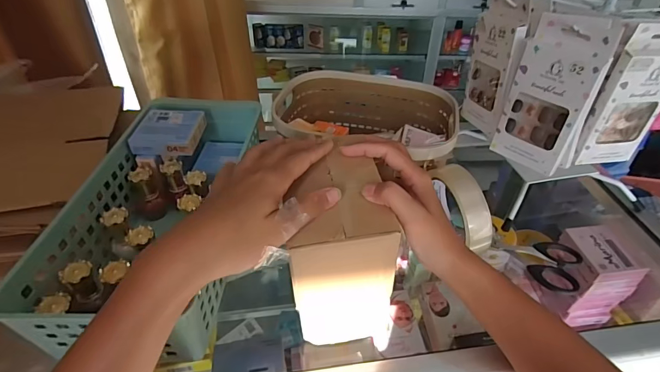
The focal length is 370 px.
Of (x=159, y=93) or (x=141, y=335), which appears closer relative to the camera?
(x=141, y=335)

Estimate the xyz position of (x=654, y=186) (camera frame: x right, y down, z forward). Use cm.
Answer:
(70.4, 0.1, 76.3)

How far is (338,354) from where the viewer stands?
509 mm

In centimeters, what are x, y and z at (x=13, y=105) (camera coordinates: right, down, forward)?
(-36.3, -9.3, 45.7)

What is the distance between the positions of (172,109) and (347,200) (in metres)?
0.276

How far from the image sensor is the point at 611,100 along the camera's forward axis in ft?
1.088

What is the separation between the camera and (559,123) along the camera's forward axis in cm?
33.9

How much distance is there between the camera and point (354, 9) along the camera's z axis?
5.302 ft

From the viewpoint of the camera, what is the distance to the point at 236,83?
1412mm

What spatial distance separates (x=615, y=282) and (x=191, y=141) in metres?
0.550

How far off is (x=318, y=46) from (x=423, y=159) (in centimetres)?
151.2

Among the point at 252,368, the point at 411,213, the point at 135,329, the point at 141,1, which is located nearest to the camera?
the point at 135,329

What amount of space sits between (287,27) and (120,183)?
1.468 meters

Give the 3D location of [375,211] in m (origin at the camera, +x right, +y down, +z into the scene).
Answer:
(0.036, 0.019, 0.288)

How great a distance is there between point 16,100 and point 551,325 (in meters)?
0.604

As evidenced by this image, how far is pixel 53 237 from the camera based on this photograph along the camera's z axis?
0.321 m

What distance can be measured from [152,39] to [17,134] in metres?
0.564

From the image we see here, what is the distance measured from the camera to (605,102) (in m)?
0.336

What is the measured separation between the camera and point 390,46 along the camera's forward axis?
1.739 m

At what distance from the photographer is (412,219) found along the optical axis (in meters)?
0.282

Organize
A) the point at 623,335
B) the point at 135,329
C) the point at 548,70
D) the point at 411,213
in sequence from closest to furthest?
the point at 135,329, the point at 411,213, the point at 548,70, the point at 623,335

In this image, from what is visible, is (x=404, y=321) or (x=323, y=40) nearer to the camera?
(x=404, y=321)

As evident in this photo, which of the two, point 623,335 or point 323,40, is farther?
point 323,40
